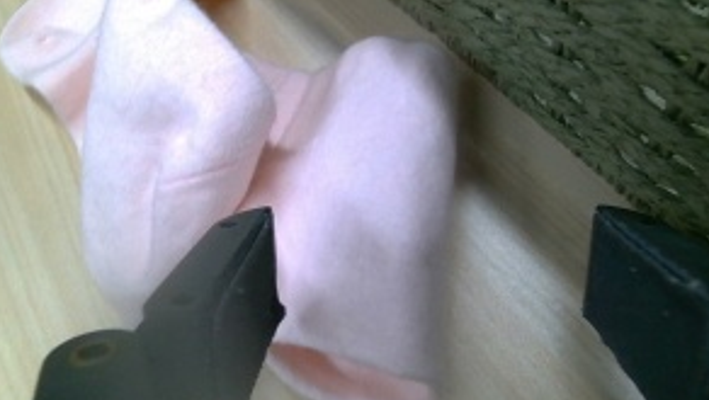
Work out how far the surface at (547, 42) is from the camera's viewpoint. Report lengths in millimeters. Digits only. 107
quick check: the surface at (93, 44) or the surface at (401, 78) closer to cam? surface at (401, 78)
How far do you reckon the surface at (401, 78) is from the surface at (535, 367)? Report lengths in millimeters. Digits only. 79
the depth at the surface at (144, 360)? Report lengths in millimeters. Digits only. 66
How far from the camera would you say the surface at (535, 367) is? Report lengths in millimeters. Digits only. 119
Camera-wise, the surface at (290, 8) or the surface at (299, 364), which is closer? surface at (299, 364)
Tell me the distance between the surface at (299, 364) and the surface at (144, 360). Report lengths in millimeters. Digits only. 73
